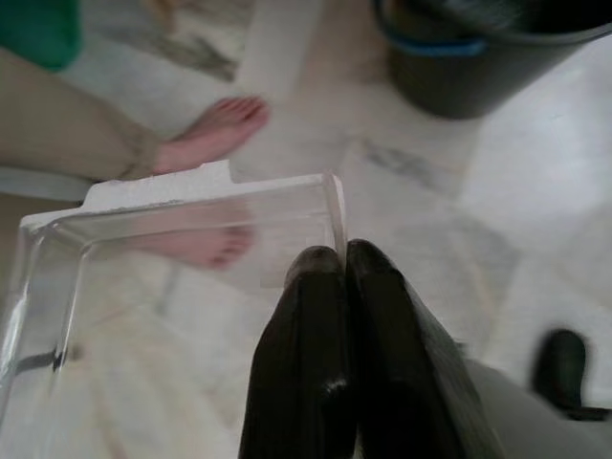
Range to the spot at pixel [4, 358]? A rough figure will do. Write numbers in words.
Thirteen centimetres
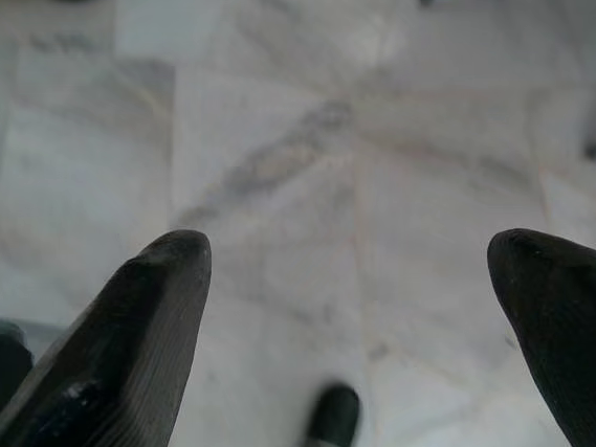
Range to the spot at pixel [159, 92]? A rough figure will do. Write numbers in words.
Seventy-nine centimetres
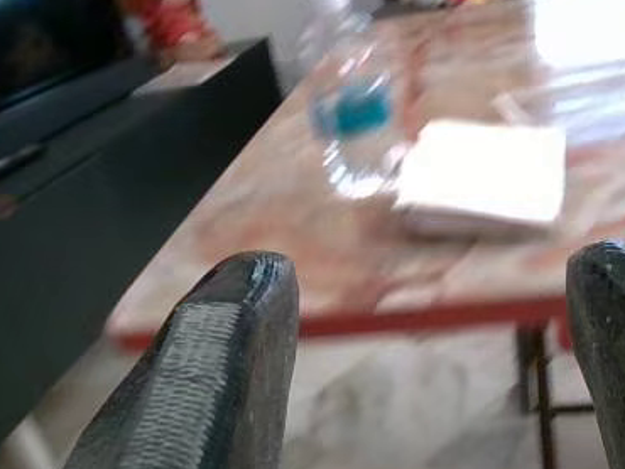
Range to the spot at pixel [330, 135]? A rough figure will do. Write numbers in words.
Forty-four centimetres
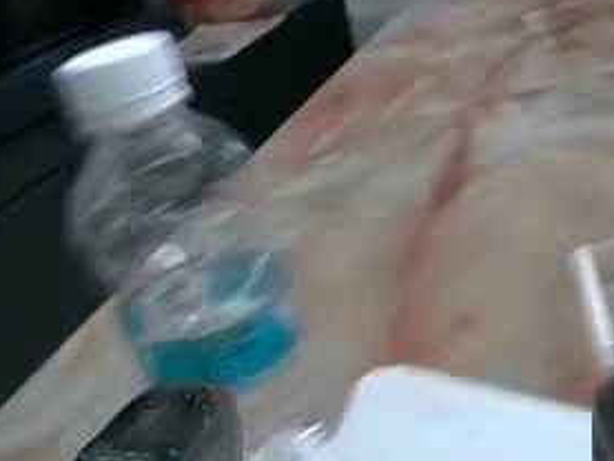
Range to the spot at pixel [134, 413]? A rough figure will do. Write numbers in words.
Nine centimetres
